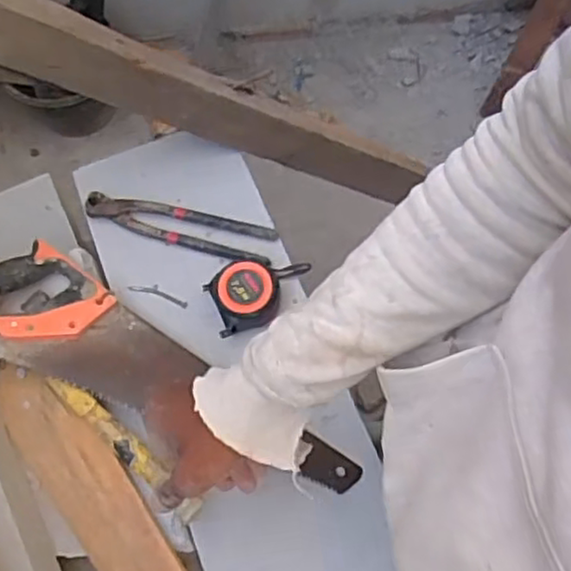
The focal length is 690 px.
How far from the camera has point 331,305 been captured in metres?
0.474

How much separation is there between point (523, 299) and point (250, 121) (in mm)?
455

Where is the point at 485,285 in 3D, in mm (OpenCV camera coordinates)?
(129, 0, 456)

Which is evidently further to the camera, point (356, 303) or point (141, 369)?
point (141, 369)

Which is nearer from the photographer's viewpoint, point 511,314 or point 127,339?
point 511,314

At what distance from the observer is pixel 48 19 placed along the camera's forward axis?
24.28 inches

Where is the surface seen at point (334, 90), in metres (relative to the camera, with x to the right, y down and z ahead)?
(0.133, -0.537, 1.925)

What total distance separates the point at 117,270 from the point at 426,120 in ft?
4.309

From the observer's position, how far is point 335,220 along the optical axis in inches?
65.34

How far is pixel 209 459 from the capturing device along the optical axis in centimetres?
50.0

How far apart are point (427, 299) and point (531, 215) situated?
3.25 inches

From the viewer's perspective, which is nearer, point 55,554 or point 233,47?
point 55,554

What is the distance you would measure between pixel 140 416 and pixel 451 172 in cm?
38.7

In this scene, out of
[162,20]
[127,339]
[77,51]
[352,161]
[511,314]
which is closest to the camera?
[511,314]

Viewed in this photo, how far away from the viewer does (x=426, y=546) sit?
1.598 feet

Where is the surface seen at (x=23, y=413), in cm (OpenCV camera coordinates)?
(-26.8, 13.1, 69.5)

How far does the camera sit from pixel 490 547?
434 millimetres

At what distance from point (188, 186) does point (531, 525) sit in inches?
22.79

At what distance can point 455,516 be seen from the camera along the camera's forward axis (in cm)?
45.7

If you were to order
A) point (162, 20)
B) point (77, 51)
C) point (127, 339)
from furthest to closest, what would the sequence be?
point (162, 20) → point (127, 339) → point (77, 51)

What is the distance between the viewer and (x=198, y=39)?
1.862 metres

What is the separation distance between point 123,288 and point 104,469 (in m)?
0.209

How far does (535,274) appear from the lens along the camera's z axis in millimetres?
424
